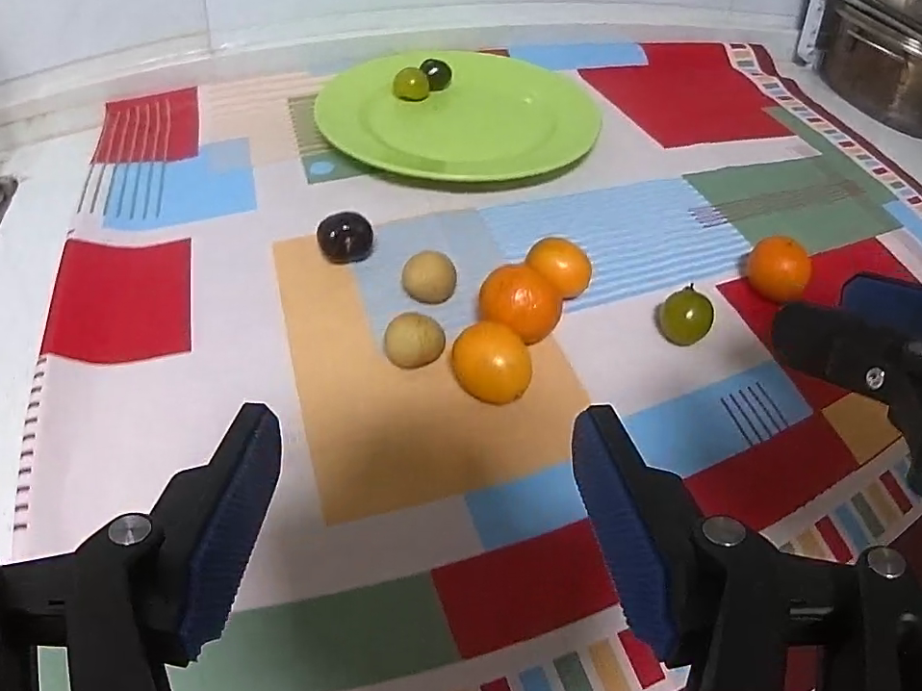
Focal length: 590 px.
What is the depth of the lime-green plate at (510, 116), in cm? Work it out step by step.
Real size: about 21.8 cm
Edges: (315, 116), (601, 116)
Apparent size = 601 - 315 = 286 px
Depth = focal length * real size / apparent size = 590 * 21.8 / 286 = 45.0 cm
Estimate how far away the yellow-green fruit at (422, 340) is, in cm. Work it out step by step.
Real size: about 2.8 cm
Edges: (383, 340), (445, 340)
Apparent size = 445 - 383 = 62 px
Depth = focal length * real size / apparent size = 590 * 2.8 / 62 = 26.6 cm
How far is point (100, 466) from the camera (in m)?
0.222
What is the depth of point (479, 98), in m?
0.482
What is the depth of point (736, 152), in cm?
44.7
